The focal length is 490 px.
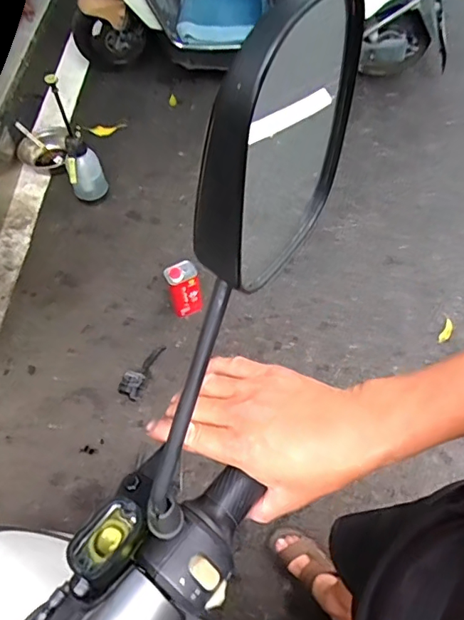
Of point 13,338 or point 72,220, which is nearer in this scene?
point 13,338

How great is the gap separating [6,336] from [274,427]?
1.47 metres

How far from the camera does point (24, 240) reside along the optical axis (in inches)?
70.63

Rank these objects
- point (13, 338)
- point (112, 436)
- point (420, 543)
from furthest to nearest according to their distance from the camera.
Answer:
point (13, 338)
point (112, 436)
point (420, 543)

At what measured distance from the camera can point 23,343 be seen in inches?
62.15

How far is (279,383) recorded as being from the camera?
1.186 ft

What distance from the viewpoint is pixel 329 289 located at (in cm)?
163.4

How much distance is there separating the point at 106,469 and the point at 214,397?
3.657ft

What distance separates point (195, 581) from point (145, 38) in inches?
87.01

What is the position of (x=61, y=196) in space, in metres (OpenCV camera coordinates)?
(-0.655, -0.437, 1.902)

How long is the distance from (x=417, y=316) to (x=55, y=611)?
57.48 inches

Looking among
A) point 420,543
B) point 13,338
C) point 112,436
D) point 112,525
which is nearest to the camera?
point 112,525

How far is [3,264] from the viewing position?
1728 millimetres

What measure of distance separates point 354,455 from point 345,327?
129.2 centimetres

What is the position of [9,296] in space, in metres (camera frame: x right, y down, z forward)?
(-0.756, -0.045, 1.682)

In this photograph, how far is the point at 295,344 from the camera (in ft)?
5.15

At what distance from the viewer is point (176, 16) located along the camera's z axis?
1.97 m

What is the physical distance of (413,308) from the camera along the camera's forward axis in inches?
63.25

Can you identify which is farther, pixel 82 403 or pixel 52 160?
pixel 52 160

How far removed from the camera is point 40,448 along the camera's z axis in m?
1.40

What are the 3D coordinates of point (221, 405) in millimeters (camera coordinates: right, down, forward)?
(-8, 71, 365)

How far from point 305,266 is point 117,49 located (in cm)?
135.4
